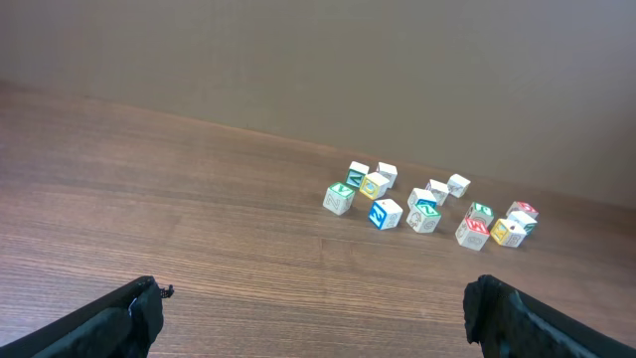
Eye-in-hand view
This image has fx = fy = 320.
the spot at (437, 201) distance to camera - 0.533 m
the spot at (26, 101) camera distance - 0.491 m
the spot at (141, 153) z distance from camera - 0.449 m
